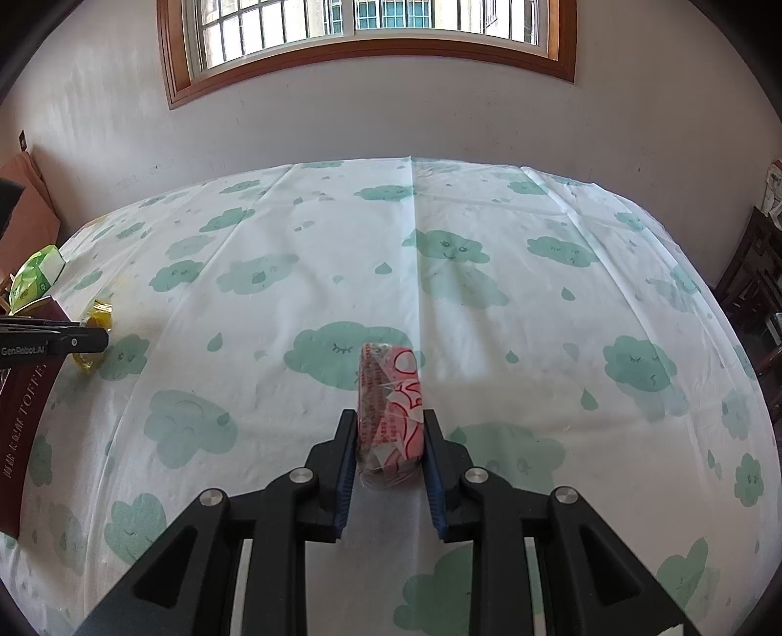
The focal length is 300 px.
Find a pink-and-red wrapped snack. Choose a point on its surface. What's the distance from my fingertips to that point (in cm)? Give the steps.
Where the fingertips would meet: pixel (387, 421), depth ≈ 12.9 cm
Pink-and-red wrapped snack: pixel (389, 392), depth ≈ 10.5 cm
Forward = object depth − fingertip depth = 10.5 − 12.9 = -2.4 cm
Right of the fingertips ≈ 0.0 cm
Down from the fingertips ≈ -1.8 cm
Distance = √(forward² + right² + down²) = √((-2.4)² + 0.0² + (-1.8)²) = 3.0 cm
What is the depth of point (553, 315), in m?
0.171
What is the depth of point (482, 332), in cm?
16.3
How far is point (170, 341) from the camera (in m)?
0.168
